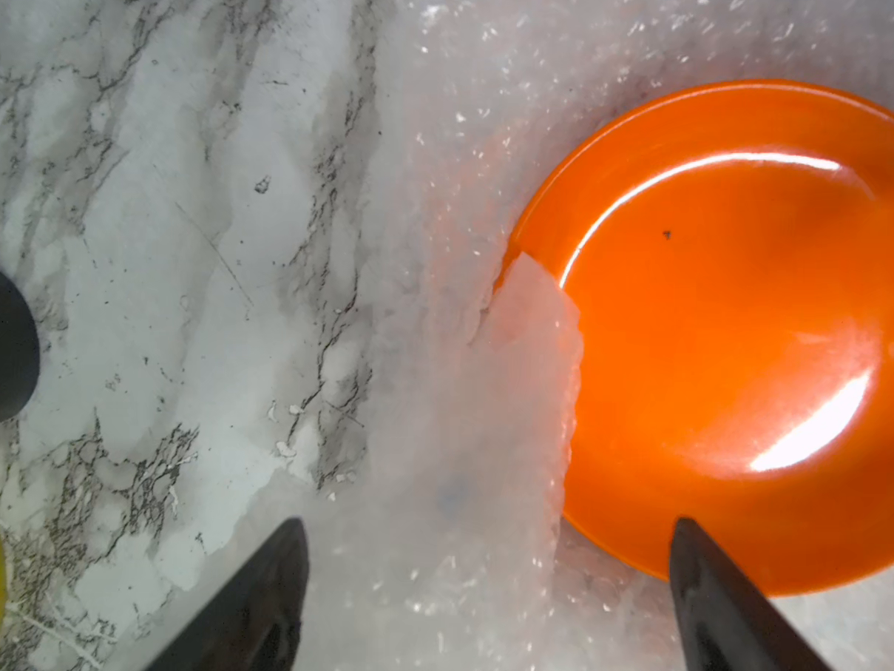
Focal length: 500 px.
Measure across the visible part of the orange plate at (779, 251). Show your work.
Physical size ≈ 13.7 cm
Edge pixels: (723, 84), (838, 583)
Apparent size = √((838 - 723)² + (583 - 84)²) = 512 px
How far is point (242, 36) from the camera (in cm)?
18.7
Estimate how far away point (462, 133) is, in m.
0.174
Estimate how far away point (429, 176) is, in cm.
17.9
